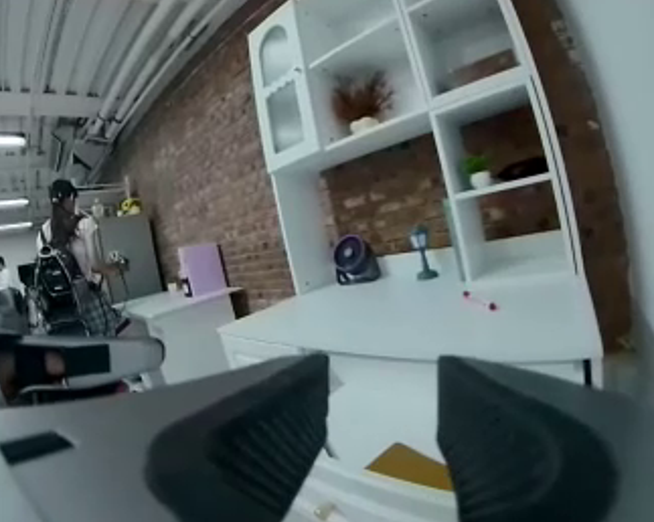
how far apart point [304, 245] and point [525, 17]
[metres] Roughly is fine. Number only.
=> 1.2
Could you estimate how far point [237, 142] is from the camera? [metres] Roughly is fine. Number only.
=> 1.8
camera to point [513, 199] distance pls
[metres] Roughly is fine. Number only.
=> 0.9
Which is closer to the camera if you compare point [215, 296] and point [304, 245]?
=> point [304, 245]
Report the depth value at point [525, 17]. [metres] Roughly is fine. Number only.
=> 0.7
Which one is less deep in the scene, point [237, 73] or point [369, 102]?
=> point [369, 102]
